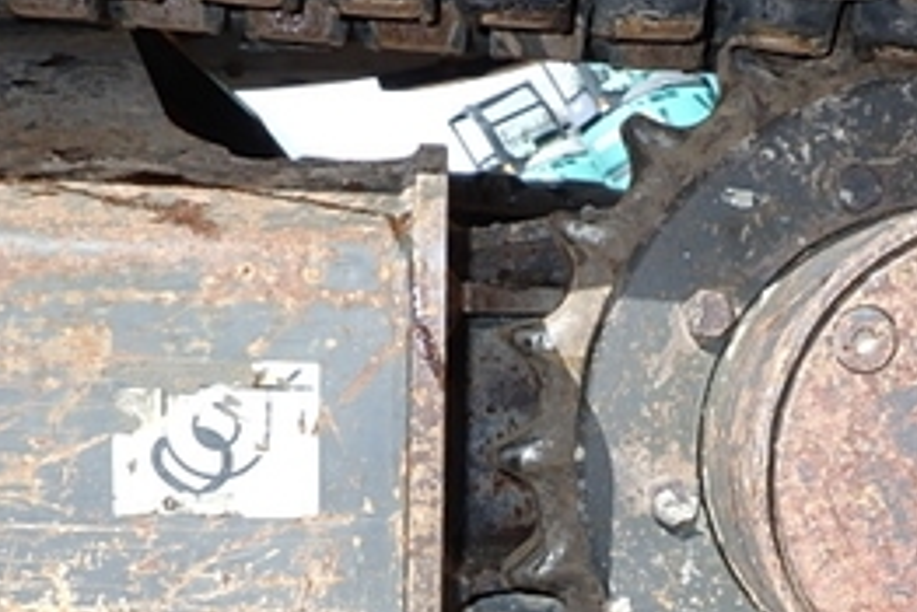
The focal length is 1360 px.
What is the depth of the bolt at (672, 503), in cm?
58.0
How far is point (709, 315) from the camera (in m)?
0.570
